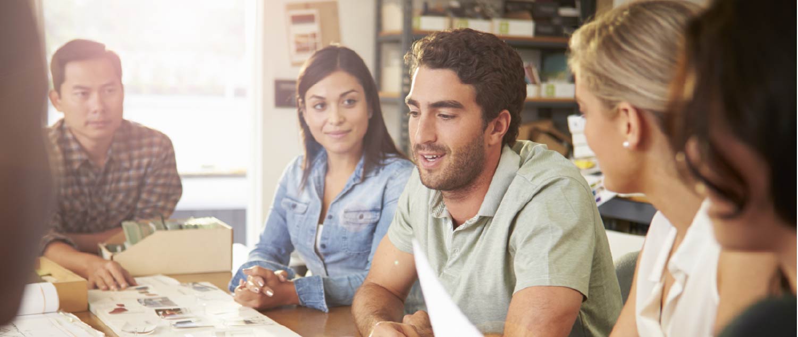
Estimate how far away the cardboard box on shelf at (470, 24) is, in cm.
390.2
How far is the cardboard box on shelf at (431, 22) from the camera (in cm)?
381.1
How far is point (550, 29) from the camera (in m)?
4.117
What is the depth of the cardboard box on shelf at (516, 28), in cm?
399.4
